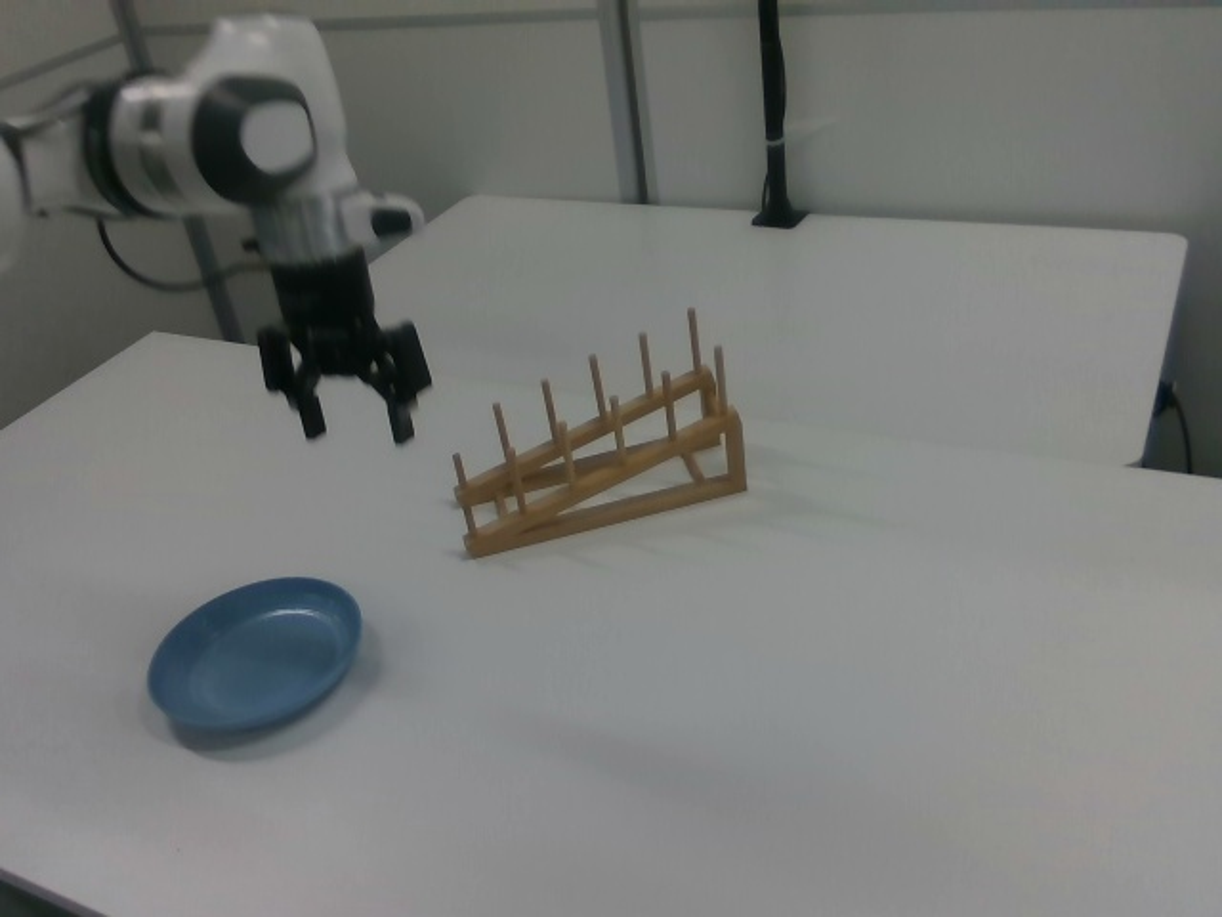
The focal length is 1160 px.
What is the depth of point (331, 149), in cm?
87.6
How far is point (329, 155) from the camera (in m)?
0.875
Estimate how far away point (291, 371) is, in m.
1.003
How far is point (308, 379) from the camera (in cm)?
97.2
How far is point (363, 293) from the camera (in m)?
0.927
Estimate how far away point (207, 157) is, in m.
0.766
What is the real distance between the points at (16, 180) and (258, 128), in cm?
19.6
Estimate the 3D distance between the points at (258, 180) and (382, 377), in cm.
20.5
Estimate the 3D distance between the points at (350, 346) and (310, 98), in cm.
19.6
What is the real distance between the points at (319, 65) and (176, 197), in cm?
15.1
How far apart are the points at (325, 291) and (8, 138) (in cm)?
24.1
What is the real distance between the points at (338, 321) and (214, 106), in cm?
20.3
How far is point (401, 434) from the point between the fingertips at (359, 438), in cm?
5.1
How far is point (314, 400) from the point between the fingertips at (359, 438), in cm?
5.4
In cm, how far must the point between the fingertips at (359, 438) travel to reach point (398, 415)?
5.8
